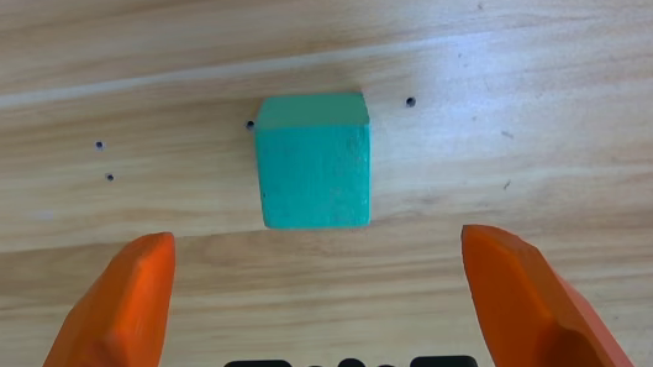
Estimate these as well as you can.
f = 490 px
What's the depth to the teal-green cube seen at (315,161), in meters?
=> 0.169 m.
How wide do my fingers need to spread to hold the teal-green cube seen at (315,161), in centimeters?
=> 3.9 cm.
